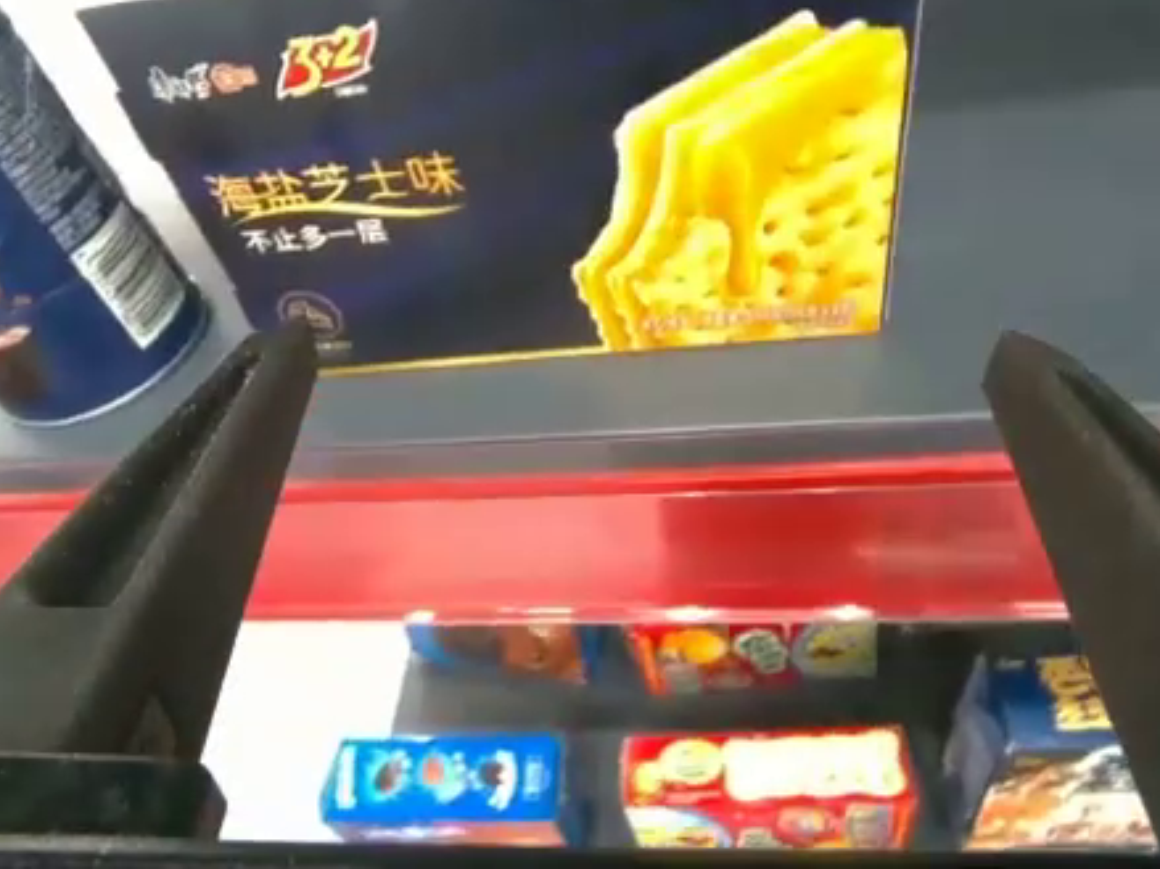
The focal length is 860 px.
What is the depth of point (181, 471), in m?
0.10
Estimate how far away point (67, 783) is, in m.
0.06
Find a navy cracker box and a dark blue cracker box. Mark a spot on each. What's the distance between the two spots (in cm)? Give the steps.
Navy cracker box: at (519, 130), depth ≈ 17.9 cm
Dark blue cracker box: at (1047, 732), depth ≈ 39.3 cm
Difference across the image ≈ 30.9 cm
Depth difference = 39.3 - 17.9 = 21.4 cm
Distance = sqrt(difference across the image^2 + depth difference^2) = sqrt(30.9^2 + 21.4^2) = 37.6 cm
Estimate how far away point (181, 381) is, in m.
0.25
